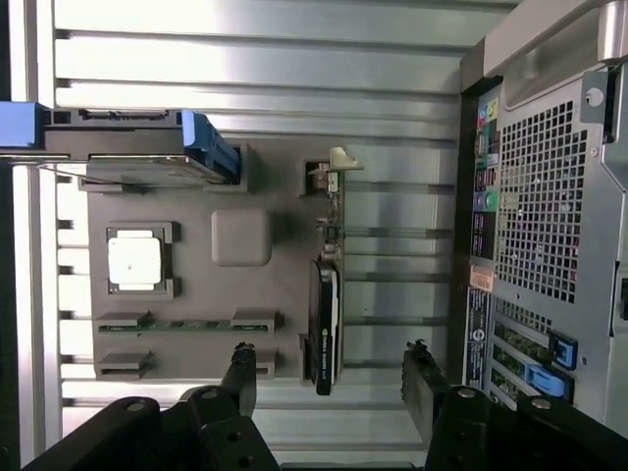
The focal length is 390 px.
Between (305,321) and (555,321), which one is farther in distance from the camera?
(305,321)

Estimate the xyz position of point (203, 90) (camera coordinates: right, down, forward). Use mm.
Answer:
(-94, -128, 329)

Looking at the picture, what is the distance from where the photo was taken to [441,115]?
0.335 meters

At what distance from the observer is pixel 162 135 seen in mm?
177

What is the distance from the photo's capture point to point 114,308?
0.327 metres

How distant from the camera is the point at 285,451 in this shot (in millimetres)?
351

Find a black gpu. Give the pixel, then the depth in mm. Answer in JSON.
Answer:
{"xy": [321, 334], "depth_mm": 263}

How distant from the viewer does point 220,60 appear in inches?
12.87

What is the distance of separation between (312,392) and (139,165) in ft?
0.822

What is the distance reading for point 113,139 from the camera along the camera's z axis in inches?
6.95

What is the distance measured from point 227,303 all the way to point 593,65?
0.294 m

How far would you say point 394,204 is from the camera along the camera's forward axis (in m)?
0.339

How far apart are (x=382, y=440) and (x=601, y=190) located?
0.907ft

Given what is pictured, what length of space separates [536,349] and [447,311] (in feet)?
0.347

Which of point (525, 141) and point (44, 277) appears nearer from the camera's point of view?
point (525, 141)

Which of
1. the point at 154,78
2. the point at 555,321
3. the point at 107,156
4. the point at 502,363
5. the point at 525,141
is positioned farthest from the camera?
the point at 154,78

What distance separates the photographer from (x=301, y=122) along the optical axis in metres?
0.332

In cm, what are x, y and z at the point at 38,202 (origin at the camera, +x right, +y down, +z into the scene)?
(-23.7, -3.2, 33.0)
